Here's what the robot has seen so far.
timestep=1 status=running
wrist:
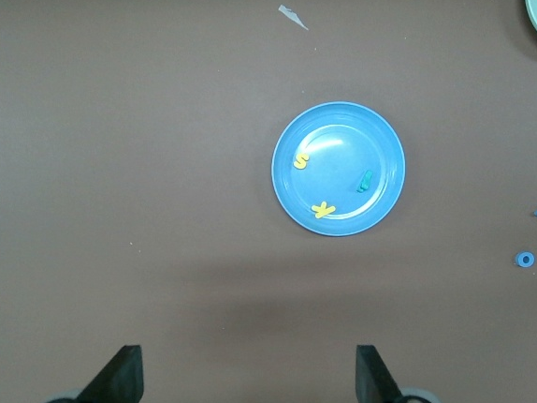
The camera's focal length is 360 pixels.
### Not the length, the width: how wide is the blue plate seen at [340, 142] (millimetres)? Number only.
198

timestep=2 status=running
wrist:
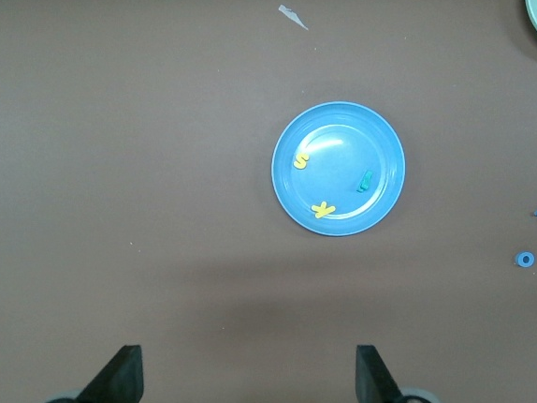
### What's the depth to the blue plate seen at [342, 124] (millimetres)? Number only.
544

